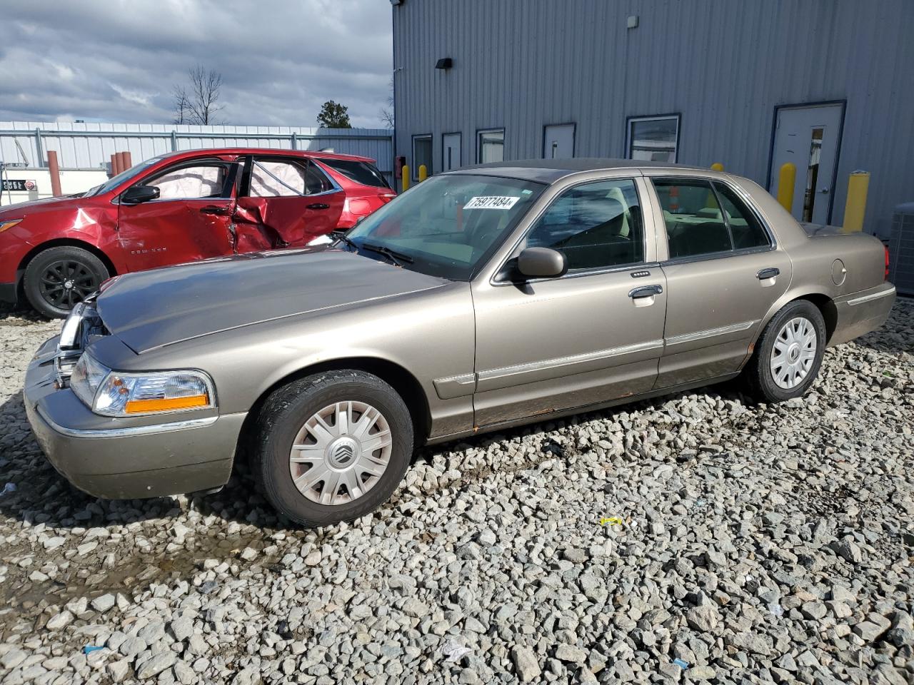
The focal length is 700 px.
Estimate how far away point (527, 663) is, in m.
2.37
